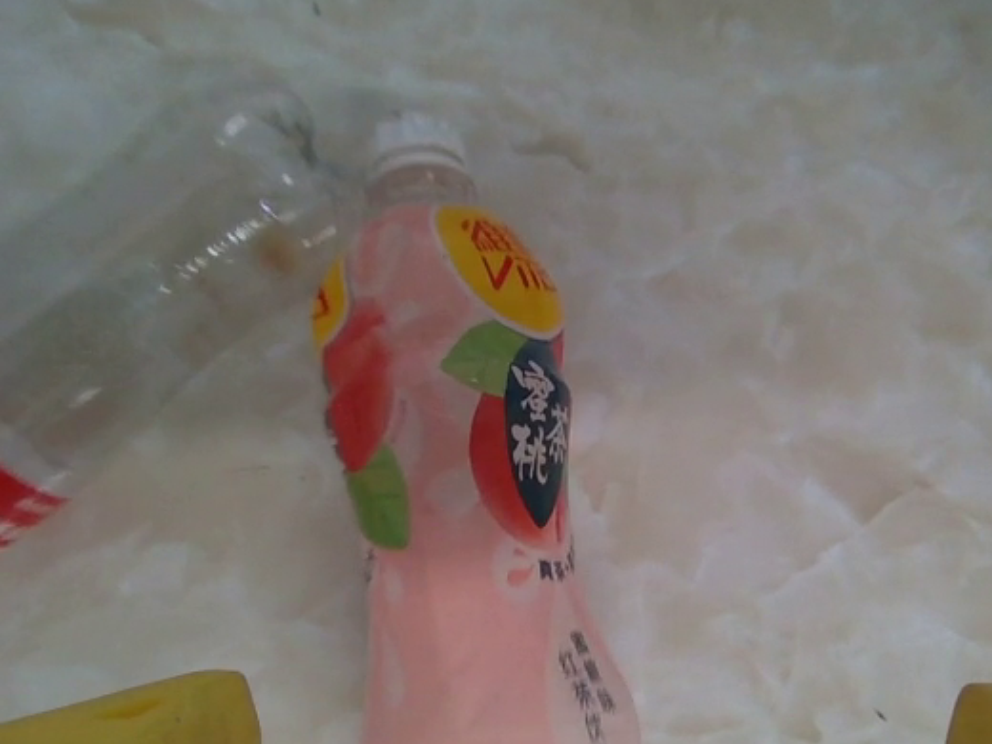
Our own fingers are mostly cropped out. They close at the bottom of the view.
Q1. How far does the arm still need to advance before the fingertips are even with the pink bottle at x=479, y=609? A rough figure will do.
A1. I'd say 0.07m.

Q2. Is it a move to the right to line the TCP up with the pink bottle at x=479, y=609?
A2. no

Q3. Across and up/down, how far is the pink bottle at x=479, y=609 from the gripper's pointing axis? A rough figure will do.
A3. It's 0.03m to the left and 0.04m down.

